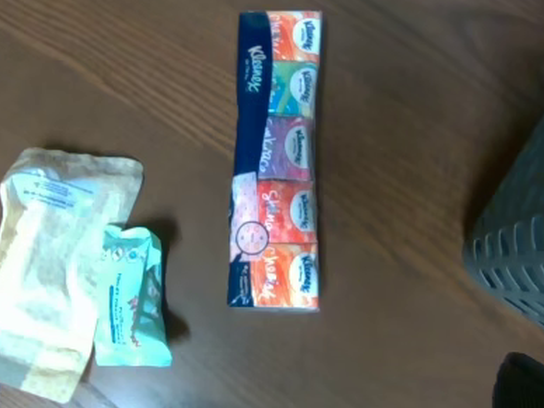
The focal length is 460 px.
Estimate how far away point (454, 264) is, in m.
0.424
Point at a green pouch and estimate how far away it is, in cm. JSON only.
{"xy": [129, 335], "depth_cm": 38.1}
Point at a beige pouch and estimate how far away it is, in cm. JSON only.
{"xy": [9, 313], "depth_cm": 40.1}
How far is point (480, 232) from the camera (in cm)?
38.6
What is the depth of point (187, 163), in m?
0.450
